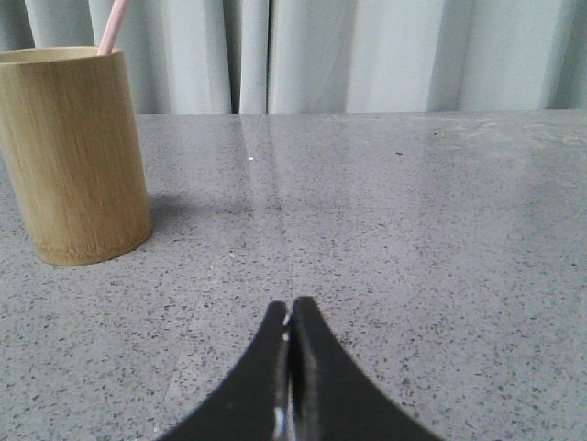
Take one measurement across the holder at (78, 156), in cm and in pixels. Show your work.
Actual span ~ 14.8 cm
Opposite edges: (53, 47), (88, 263)
Span in pixels = sqrt((88 - 53)**2 + (263 - 47)**2) = 219 px
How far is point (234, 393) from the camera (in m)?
0.072
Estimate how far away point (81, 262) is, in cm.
29.7
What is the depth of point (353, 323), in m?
0.243
